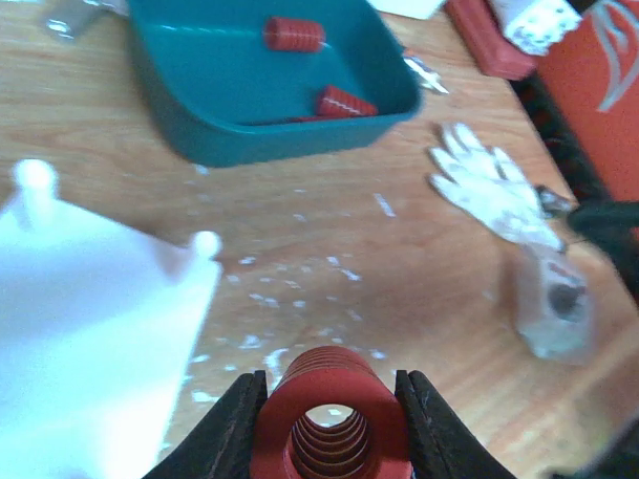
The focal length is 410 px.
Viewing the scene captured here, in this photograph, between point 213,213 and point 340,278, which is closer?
point 213,213

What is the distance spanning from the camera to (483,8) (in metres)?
0.612

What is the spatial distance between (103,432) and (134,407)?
0.057ft

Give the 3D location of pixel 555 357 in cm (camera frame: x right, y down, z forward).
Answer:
(24.0, 12.0, 40.3)

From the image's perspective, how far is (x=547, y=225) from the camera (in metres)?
0.506

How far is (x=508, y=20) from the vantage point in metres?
0.586

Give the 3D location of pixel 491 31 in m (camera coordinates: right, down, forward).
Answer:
(0.254, -0.306, 0.599)

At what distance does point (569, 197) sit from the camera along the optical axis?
59.9 cm

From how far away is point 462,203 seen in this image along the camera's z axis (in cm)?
44.7

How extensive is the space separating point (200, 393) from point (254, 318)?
60 mm

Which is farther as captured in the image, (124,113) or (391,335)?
(391,335)

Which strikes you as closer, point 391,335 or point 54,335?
point 54,335

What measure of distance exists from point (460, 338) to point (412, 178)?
0.169 metres

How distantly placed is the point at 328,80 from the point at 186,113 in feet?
0.681

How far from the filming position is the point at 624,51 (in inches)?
23.47

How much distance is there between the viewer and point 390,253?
0.370m

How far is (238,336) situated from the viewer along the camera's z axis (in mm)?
271

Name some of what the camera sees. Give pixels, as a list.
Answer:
- large red spring (331, 428)
